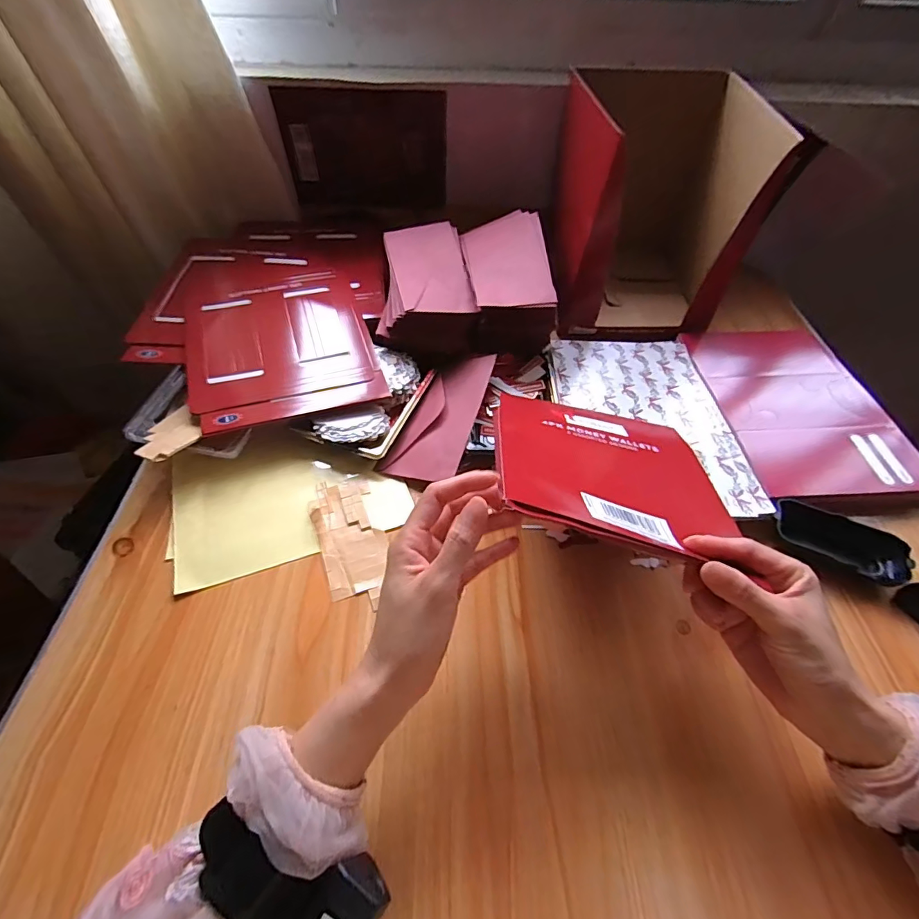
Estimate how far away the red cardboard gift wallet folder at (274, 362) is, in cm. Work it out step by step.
Endpoints: (184, 365), (380, 366)
Real size: about 23.5 cm
Size in the image = sqrt((380 - 184)^2 + (366 - 365)^2) = 196 px
Focal length: about 470 px
Distance = focal length * real size / size in the image = 470 * 23.5 / 196 = 56.4 cm
